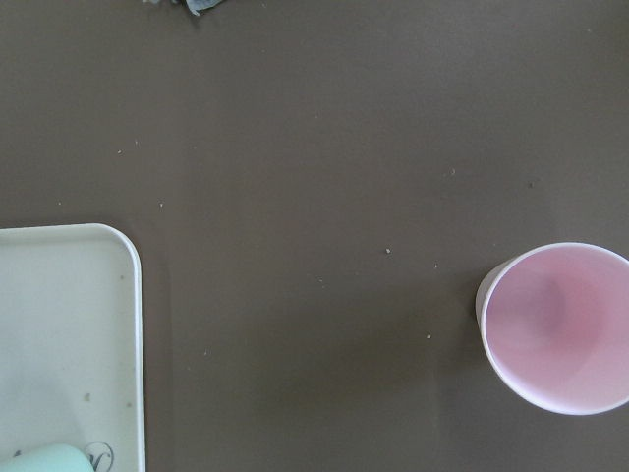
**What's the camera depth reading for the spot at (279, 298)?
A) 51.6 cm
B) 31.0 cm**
B

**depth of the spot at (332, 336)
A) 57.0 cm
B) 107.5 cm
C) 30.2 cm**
C

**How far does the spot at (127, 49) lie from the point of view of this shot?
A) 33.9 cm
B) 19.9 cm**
A

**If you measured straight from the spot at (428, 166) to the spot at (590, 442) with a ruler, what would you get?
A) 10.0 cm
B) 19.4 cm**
B

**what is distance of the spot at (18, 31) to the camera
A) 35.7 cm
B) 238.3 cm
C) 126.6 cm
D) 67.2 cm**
A

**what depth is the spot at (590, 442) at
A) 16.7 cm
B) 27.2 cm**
B

